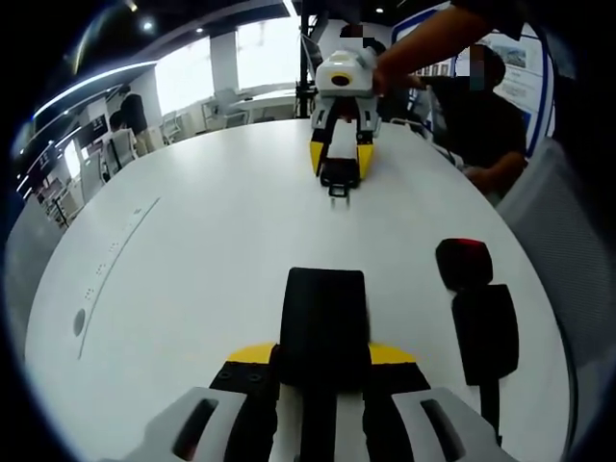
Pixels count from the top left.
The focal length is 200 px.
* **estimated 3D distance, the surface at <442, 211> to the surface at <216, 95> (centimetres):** 220.8
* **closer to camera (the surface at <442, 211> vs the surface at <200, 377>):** surface at <200, 377>
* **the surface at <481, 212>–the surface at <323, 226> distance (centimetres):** 23.7
